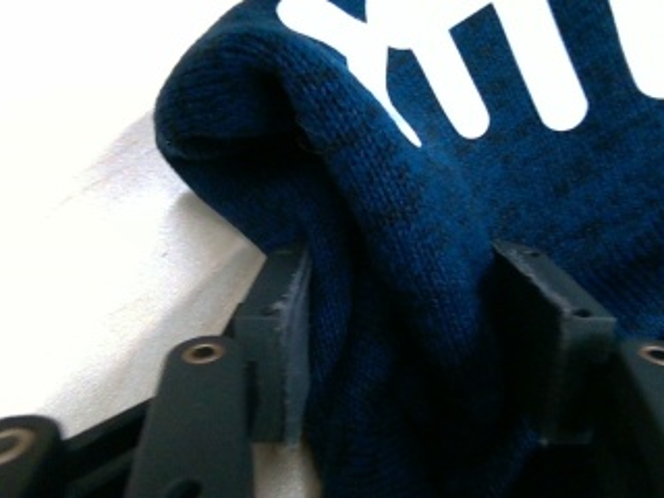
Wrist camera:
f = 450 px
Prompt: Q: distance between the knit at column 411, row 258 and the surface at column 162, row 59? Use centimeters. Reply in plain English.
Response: The distance is about 9.0cm.

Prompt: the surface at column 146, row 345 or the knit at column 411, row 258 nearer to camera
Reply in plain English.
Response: The knit at column 411, row 258 sits closer.

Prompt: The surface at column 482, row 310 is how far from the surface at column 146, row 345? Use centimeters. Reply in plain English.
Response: It comes to 7.3cm.

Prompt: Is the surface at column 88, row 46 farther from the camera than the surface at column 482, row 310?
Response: yes

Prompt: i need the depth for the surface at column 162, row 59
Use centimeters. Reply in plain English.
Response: Estimated at 12.3cm.

